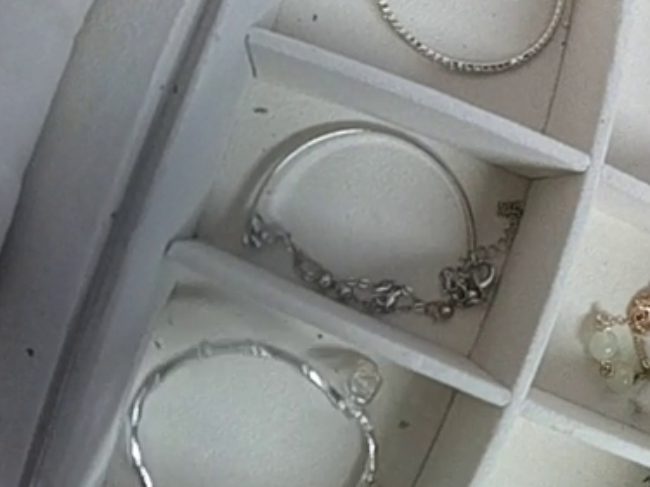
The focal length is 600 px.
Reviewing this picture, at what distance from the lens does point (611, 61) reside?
121mm

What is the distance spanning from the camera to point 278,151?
149 millimetres

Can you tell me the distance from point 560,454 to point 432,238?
0.244 ft

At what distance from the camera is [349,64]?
0.116 m

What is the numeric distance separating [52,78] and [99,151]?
0.048 ft

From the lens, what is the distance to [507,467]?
15.6 cm

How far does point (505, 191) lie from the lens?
152 mm

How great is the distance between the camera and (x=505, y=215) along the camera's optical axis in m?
0.152

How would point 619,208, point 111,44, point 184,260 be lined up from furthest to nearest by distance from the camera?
1. point 619,208
2. point 184,260
3. point 111,44

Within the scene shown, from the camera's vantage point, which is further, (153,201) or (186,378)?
(186,378)

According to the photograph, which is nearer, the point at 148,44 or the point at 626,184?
the point at 148,44

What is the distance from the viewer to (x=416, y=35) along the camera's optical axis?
14.9cm

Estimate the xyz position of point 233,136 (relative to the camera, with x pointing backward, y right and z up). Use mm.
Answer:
(-147, -23, 27)

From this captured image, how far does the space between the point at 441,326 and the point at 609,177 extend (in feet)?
0.188

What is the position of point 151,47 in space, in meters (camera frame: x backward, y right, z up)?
(-0.092, -0.028, 0.033)

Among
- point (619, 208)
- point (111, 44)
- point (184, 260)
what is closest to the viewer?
point (111, 44)

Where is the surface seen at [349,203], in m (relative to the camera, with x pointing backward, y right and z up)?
(-0.151, 0.006, 0.010)

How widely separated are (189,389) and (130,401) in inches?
0.64

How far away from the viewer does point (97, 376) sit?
0.341ft

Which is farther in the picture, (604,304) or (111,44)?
(604,304)

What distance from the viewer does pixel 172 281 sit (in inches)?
5.32
